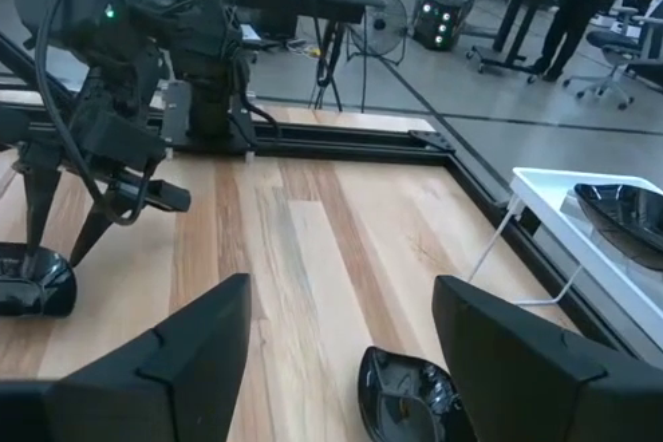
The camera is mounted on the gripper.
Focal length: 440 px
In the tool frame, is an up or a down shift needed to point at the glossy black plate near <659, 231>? Down
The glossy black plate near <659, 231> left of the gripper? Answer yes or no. No
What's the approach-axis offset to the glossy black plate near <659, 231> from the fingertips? 7.3 in
